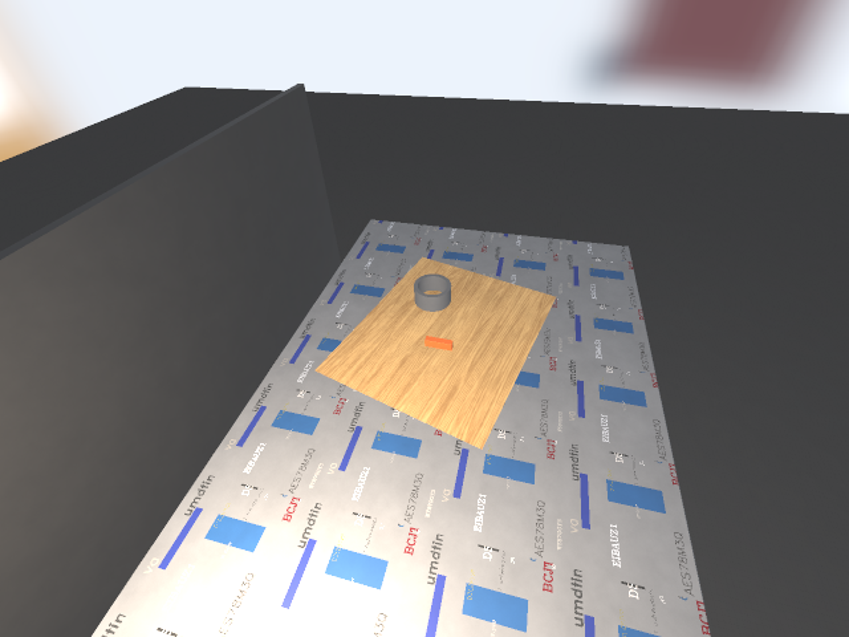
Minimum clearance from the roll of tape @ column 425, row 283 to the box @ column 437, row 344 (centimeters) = 10.6
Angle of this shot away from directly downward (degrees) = 47
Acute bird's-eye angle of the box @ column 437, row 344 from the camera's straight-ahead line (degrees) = 73
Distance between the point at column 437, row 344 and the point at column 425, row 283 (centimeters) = 21.0
